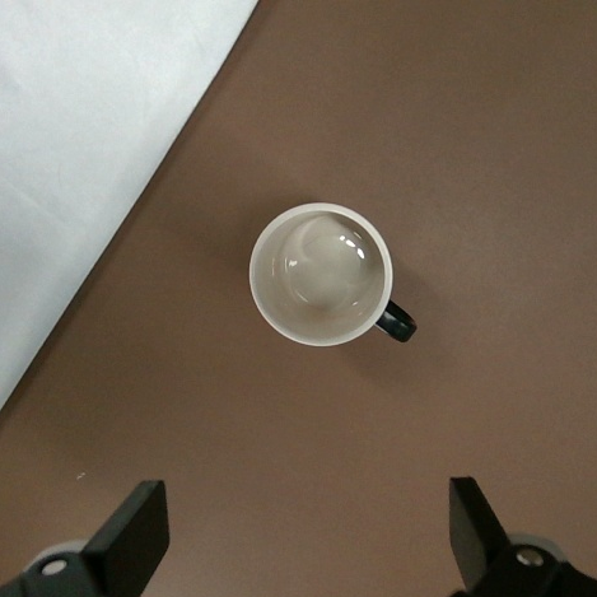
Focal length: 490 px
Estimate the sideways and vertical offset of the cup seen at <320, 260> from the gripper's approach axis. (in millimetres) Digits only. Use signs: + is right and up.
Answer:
[-4, 70]
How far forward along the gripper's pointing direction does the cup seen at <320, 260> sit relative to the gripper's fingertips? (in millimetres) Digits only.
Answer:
250
